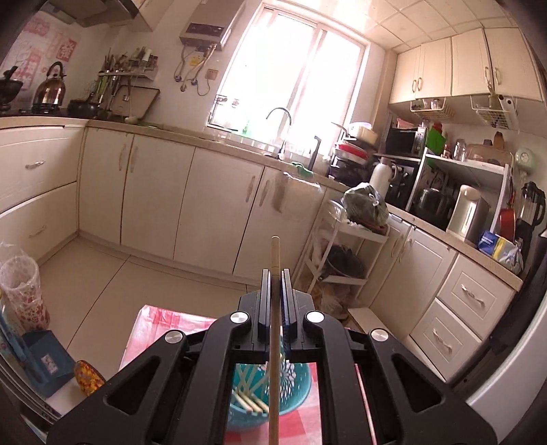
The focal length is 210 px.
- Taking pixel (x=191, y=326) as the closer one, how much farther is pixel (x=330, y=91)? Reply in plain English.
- The gap is 1.17 meters.
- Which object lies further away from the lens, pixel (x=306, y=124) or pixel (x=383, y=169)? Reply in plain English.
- I'd go with pixel (x=306, y=124).
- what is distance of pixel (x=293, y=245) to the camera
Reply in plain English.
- About 1.24 meters from the camera.
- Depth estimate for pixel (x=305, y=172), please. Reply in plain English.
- Pixel (x=305, y=172) sits about 1.09 meters away.
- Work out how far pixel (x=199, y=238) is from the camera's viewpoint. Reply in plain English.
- Roughly 1.14 meters.
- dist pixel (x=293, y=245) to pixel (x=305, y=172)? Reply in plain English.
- The distance is about 0.43 meters.
